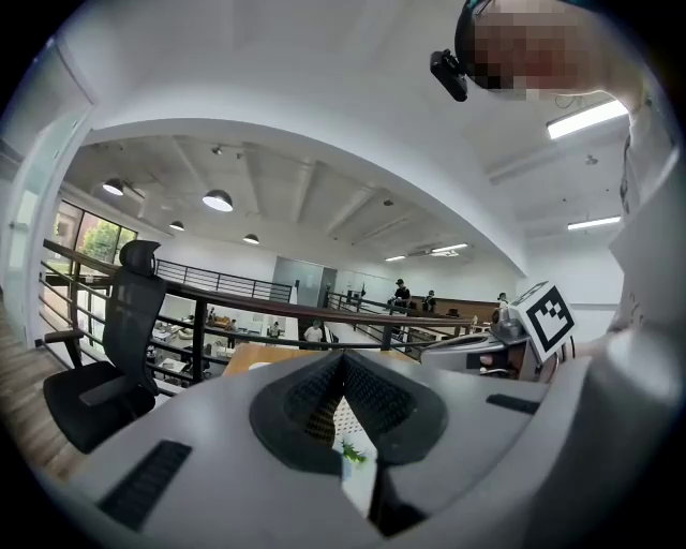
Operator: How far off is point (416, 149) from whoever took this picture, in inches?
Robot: Around 57.2 inches.
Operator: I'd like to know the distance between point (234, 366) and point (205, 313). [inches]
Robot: Around 18.1 inches.
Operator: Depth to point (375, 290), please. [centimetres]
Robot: Around 629.0 centimetres.
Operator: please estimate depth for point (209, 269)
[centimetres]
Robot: Around 535.8 centimetres.
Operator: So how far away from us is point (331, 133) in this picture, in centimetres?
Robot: Around 106.3 centimetres.
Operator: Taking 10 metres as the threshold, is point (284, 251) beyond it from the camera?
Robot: No.
